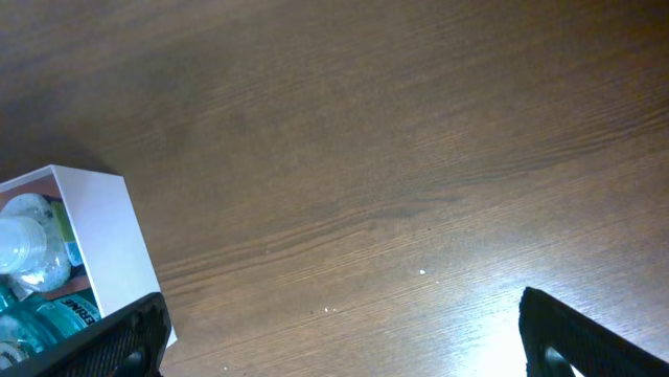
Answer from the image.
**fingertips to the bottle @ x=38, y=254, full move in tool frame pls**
left 22.6 cm, down 8.3 cm, forward 14.0 cm

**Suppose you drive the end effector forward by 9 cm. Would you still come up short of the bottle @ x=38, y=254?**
yes

